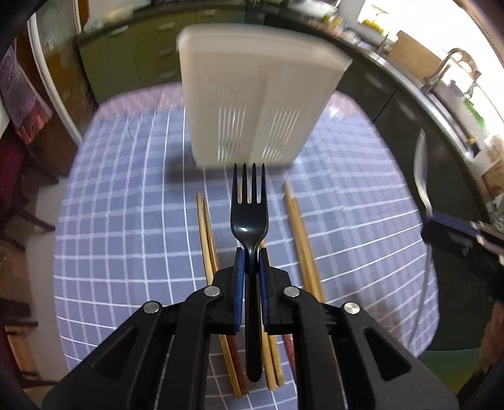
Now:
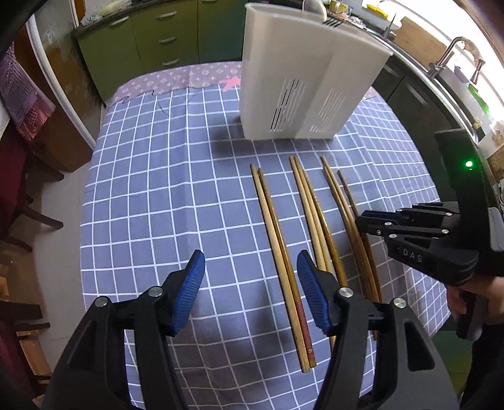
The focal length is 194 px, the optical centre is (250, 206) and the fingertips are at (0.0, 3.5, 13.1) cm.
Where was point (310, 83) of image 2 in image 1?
[249, 107]
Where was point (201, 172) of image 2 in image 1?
[152, 197]
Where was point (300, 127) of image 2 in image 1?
[250, 153]
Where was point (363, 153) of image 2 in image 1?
[327, 178]
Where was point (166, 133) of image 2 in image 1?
[130, 157]
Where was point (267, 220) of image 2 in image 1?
[204, 250]
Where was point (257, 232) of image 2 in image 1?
[194, 261]
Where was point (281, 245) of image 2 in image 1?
[214, 274]
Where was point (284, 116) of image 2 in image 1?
[229, 142]
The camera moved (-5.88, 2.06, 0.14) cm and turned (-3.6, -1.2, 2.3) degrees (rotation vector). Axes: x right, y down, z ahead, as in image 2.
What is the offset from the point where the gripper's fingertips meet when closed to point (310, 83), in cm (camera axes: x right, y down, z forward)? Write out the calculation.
Same point in image 1: (249, 107)
Lens distortion: too large to triangulate
Depth by eye ≈ 15.4 cm
Right of the camera ≈ 5.8 cm
Down from the camera ≈ -11.9 cm
From the fingertips = (right, down, depth) - fingertips = (5.8, -11.9, 15.4) - (0.0, 3.5, 13.1) = (5.8, -15.4, 2.3) cm
Between the fingers? no
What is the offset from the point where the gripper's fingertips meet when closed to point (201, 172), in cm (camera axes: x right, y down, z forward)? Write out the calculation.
Same point in image 1: (152, 197)
Lens distortion: too large to triangulate
Depth by eye ≈ 21.2 cm
Right of the camera ≈ -5.5 cm
Down from the camera ≈ -3.9 cm
From the fingertips = (right, down, depth) - fingertips = (-5.5, -3.9, 21.2) - (0.0, 3.5, 13.1) = (-5.5, -7.4, 8.1) cm
Between the fingers? no
